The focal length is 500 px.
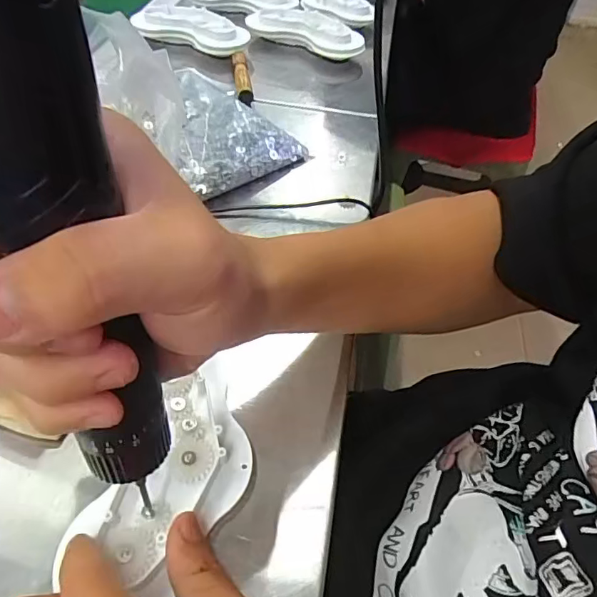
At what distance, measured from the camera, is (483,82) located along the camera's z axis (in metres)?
0.941

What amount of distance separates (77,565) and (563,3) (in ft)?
3.602

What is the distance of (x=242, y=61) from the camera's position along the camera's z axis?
21.57 inches

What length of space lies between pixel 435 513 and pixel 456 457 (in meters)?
0.039

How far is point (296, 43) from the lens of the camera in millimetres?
611

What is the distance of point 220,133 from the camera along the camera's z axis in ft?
1.377

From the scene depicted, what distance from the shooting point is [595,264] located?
270 millimetres

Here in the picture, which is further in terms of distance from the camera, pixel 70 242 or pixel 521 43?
pixel 521 43

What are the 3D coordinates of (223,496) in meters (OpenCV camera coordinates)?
(-0.038, 0.099, 0.251)

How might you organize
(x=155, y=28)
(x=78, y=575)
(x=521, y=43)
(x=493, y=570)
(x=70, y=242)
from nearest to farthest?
(x=70, y=242)
(x=78, y=575)
(x=493, y=570)
(x=155, y=28)
(x=521, y=43)

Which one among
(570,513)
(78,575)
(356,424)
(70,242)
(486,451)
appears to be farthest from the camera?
(356,424)

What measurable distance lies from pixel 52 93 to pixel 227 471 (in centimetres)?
19.9

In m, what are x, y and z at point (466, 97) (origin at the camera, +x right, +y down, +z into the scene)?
(0.324, -0.387, 0.954)

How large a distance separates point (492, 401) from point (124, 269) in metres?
0.298

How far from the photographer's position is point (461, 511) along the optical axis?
0.283 metres

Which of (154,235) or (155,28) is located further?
(155,28)

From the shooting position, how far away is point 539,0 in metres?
0.864

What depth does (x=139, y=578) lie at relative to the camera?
0.721ft

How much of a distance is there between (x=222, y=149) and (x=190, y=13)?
0.315 meters

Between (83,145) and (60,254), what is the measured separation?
31 mm

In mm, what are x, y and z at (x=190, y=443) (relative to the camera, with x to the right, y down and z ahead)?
(-57, 76, 262)

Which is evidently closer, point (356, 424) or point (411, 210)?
point (411, 210)

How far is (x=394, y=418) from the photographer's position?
37.6 centimetres
